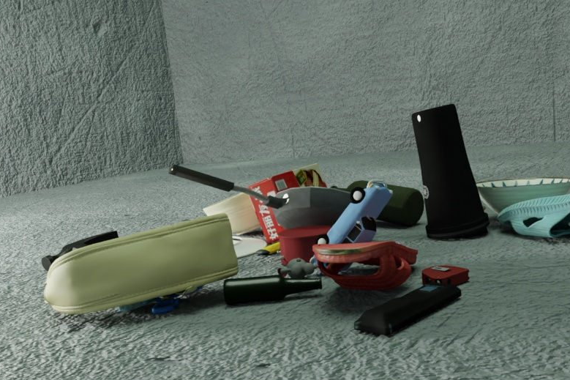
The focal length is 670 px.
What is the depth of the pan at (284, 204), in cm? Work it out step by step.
Edges: (169, 173), (365, 198)
Actual span parallel to the image plane ≈ 31.8 cm
Apparent span = √((365 − 169)² + (198 − 173)²) = 198 px
Distance from the camera = focal length × actual span ÷ apparent span = 670 × 31.8 ÷ 198 = 107.6 cm
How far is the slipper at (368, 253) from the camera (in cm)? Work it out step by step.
Edges: (314, 257), (416, 257)
Actual span parallel to the image plane ≈ 13.0 cm
Apparent span = 416 − 314 = 102 px
Distance from the camera = focal length × actual span ÷ apparent span = 670 × 13.0 ÷ 102 = 85.4 cm
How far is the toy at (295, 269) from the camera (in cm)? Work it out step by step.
Edges: (278, 269), (317, 267)
Actual span parallel to the image plane ≈ 5.3 cm
Apparent span = √((317 − 278)² + (269 − 267)²) = 39 px
Distance from the camera = focal length × actual span ÷ apparent span = 670 × 5.3 ÷ 39 = 91.1 cm
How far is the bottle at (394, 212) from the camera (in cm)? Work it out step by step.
Edges: (341, 189), (424, 203)
Actual span parallel to the image plane ≈ 16.3 cm
Apparent span = √((424 − 341)² + (203 − 189)²) = 84 px
Distance from the camera = focal length × actual span ÷ apparent span = 670 × 16.3 ÷ 84 = 130.0 cm
